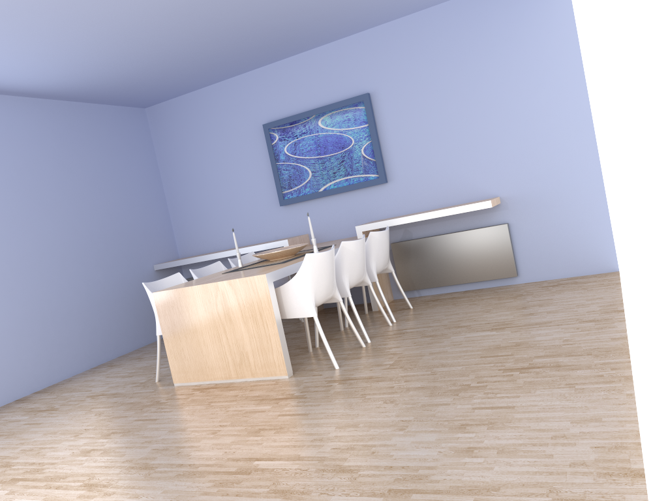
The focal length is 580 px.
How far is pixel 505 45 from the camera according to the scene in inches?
204

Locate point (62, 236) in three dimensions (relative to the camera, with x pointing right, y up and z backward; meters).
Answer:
(-2.65, 0.14, -5.65)

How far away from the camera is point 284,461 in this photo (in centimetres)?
256

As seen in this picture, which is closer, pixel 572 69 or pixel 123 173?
pixel 572 69

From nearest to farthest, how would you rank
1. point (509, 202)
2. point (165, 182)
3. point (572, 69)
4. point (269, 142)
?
point (572, 69) < point (509, 202) < point (269, 142) < point (165, 182)

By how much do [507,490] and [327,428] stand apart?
109 cm

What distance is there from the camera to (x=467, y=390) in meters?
2.96

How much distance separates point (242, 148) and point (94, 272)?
205cm

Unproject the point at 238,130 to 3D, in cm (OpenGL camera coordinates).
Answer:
(-107, 134, -647)

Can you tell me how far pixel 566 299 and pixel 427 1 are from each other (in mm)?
2891

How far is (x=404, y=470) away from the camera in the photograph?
7.36ft

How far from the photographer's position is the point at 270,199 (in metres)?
6.43

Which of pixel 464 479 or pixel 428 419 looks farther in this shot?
pixel 428 419

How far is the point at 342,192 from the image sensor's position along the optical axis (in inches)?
235

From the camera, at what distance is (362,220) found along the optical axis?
237 inches

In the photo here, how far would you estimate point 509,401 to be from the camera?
270cm

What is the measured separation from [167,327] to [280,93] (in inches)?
119

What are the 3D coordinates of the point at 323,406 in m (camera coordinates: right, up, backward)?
(-0.06, -0.85, -3.18)

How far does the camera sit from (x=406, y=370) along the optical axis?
3496 mm

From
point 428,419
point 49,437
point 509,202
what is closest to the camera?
point 428,419

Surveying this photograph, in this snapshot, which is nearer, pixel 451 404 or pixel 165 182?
pixel 451 404

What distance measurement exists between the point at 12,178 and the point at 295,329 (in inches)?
116

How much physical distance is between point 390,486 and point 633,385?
48.9 inches
